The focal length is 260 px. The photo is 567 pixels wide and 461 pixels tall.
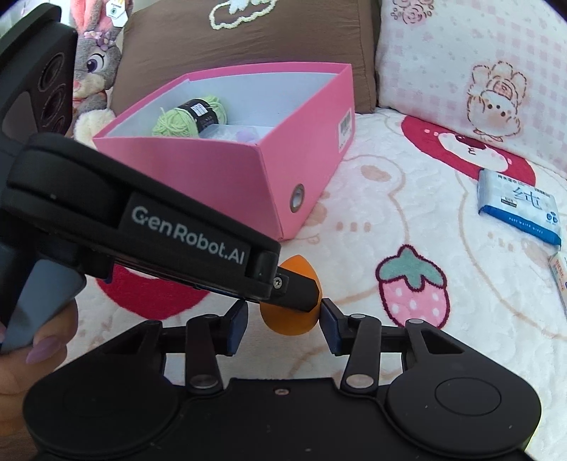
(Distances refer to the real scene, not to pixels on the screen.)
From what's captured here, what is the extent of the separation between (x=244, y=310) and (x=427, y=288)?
0.149 m

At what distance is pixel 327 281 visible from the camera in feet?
0.685

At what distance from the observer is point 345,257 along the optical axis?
22.0cm

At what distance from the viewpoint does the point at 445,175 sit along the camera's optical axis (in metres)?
0.259

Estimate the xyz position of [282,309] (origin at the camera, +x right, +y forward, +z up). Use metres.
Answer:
(0.001, 0.141, -0.035)

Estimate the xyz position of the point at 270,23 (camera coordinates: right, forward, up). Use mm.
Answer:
(-15, 300, 344)

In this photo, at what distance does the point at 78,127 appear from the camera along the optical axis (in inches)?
17.22

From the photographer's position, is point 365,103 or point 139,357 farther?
point 365,103

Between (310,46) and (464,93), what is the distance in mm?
239

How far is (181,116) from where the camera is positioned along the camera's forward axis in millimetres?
325

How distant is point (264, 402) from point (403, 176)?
28.3 cm

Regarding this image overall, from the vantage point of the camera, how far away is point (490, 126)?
270 mm

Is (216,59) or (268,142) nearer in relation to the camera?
(268,142)

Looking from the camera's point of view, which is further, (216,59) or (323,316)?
(216,59)

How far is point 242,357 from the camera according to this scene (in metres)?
0.176

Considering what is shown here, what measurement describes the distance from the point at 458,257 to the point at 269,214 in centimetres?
17.0

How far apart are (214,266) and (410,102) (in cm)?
40.9

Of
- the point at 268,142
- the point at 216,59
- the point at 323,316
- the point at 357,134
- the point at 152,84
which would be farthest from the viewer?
the point at 152,84

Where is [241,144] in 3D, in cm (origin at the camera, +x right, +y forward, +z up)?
(-2.5, 15.7, 6.4)

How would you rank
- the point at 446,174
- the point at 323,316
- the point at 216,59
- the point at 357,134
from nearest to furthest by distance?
the point at 323,316 < the point at 446,174 < the point at 357,134 < the point at 216,59

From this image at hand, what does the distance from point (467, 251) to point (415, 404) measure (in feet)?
0.681

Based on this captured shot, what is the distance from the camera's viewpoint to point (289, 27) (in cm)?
29.7

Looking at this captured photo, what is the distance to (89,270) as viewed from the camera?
0.078 metres
